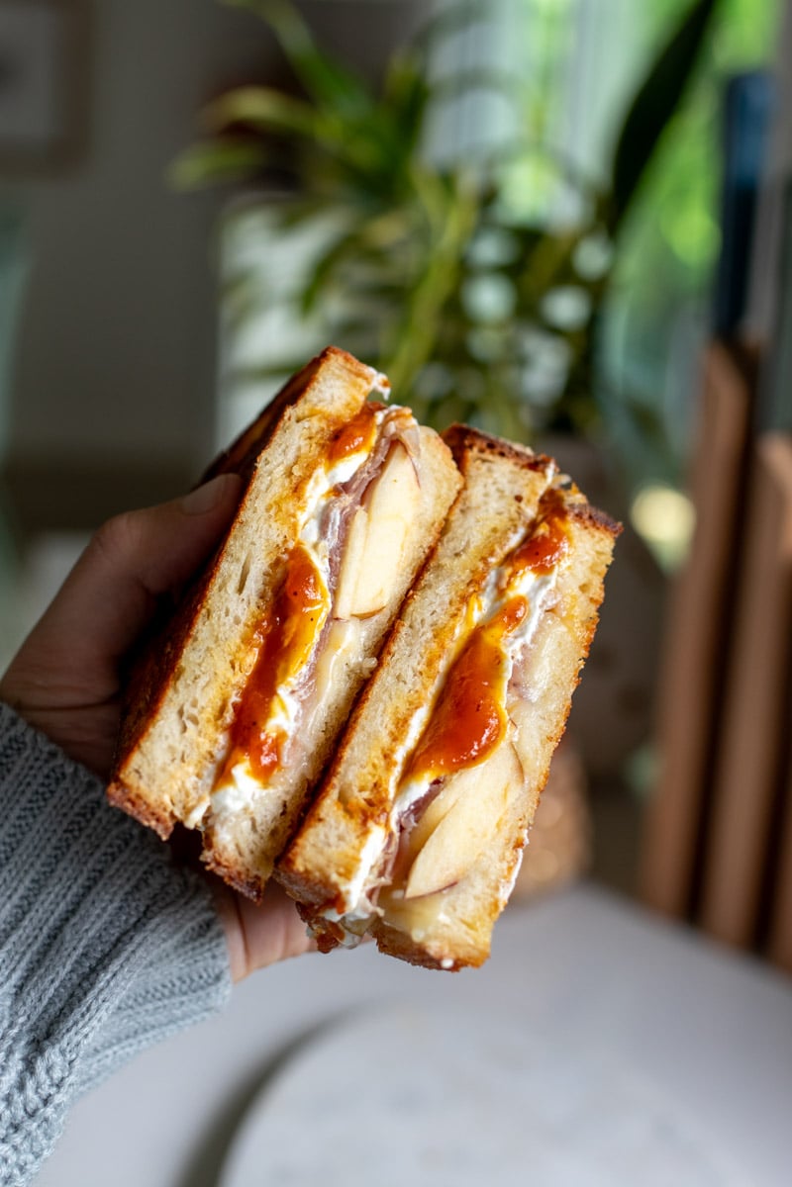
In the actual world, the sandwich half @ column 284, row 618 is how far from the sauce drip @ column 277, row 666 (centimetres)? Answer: Close to 1.0cm.
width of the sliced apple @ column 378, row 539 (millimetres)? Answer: Probably around 12mm.
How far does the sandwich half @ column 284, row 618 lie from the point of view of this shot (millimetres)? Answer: Somewhere near 361mm.
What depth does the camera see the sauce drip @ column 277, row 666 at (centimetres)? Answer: I'd estimate 36.0cm.
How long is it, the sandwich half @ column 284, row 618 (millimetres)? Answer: 107mm.
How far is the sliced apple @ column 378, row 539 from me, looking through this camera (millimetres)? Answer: Depth: 370mm.
